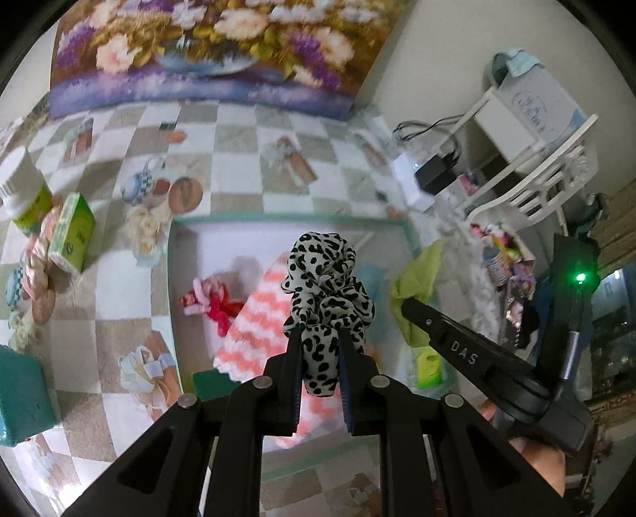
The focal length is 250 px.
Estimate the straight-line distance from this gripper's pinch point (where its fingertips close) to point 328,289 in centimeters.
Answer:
2.8

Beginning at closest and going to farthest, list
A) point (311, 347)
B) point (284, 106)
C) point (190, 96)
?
point (311, 347), point (190, 96), point (284, 106)

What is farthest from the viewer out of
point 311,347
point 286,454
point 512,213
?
point 512,213

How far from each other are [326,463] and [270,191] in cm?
30.7

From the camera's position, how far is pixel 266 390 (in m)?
0.070

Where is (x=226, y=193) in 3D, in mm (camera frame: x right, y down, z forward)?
(-102, -91, 253)

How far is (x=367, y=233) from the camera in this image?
31.0 cm

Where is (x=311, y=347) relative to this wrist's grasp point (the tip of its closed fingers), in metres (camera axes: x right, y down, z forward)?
(-0.002, -0.002, -0.025)

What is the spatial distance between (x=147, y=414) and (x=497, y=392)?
249mm

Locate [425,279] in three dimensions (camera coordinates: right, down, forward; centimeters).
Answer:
(10.2, 0.6, 21.3)

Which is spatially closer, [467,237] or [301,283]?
[301,283]

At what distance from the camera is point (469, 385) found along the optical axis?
30.8 cm

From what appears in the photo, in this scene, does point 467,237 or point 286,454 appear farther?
point 467,237

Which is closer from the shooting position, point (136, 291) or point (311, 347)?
point (311, 347)

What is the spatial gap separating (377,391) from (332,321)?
0.058m

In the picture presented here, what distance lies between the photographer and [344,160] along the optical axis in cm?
36.1

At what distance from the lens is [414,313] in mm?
189

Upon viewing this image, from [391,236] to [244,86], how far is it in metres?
0.342

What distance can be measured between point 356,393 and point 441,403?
2.8 cm

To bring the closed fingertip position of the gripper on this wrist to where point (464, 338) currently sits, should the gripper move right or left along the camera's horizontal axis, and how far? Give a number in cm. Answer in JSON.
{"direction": "right", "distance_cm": 7.7}

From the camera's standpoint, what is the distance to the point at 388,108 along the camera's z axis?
48.9 centimetres

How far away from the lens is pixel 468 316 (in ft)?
1.129

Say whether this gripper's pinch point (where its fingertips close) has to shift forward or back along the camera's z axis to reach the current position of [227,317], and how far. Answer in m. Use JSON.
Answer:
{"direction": "forward", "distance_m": 0.052}

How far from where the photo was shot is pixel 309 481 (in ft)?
0.564

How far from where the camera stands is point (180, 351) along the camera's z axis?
0.162 meters

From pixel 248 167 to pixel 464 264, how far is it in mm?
412

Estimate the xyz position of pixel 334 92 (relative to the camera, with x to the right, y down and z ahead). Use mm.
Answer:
(31, -332, 356)
